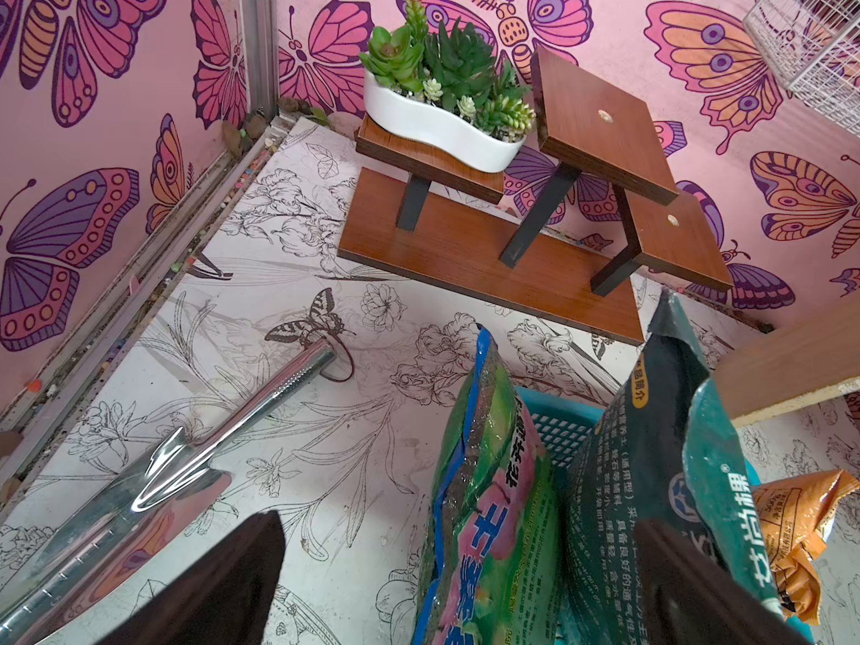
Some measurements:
Camera view: the bag seen at [488, 589] left or right of the gripper?
Right

From the fingertips, how far forward (along the gripper axis) is the bag seen at [488, 589]?
Approx. 0.065 meters

Determine the vertical component, in the gripper camera image, of the bag seen at [488, 589]'s offset from the gripper's pointing line.
Down by 0.135 meters

Does the blue plastic basket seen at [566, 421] lie left or right of the jaws?
Right

What advance is still needed to bring the fingertips level with the blue plastic basket?
Approx. 0.207 meters

